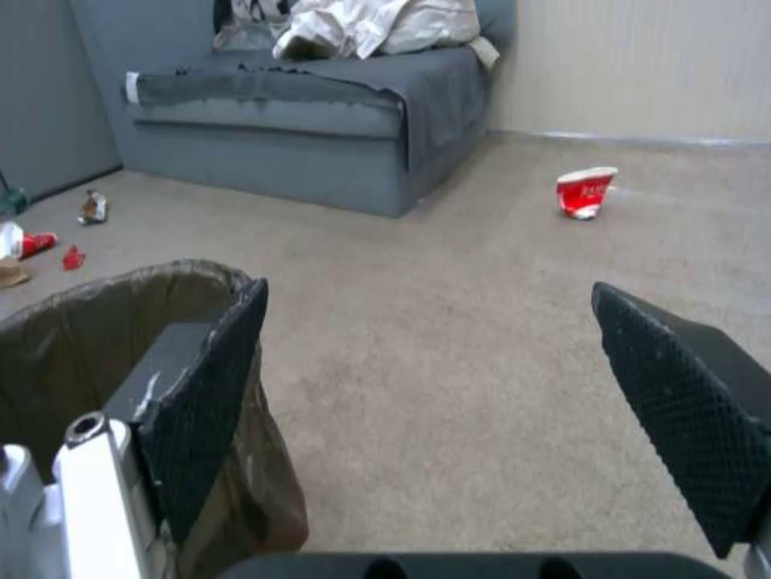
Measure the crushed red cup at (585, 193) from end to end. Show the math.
True span ≈ 11.6 cm
Endpoints: (557, 193), (605, 193)
Span in the image = 605 − 557 = 48 px
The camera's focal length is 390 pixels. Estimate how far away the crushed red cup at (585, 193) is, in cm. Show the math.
Distance = focal length × true span ÷ span in the image = 390 × 11.6 ÷ 48 = 94.2 cm
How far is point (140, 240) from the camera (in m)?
1.135
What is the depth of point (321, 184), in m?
1.150
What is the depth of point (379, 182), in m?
1.044
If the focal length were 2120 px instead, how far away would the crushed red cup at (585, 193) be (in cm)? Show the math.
Distance = focal length × true span ÷ span in the image = 2120 × 11.6 ÷ 48 = 512.3 cm
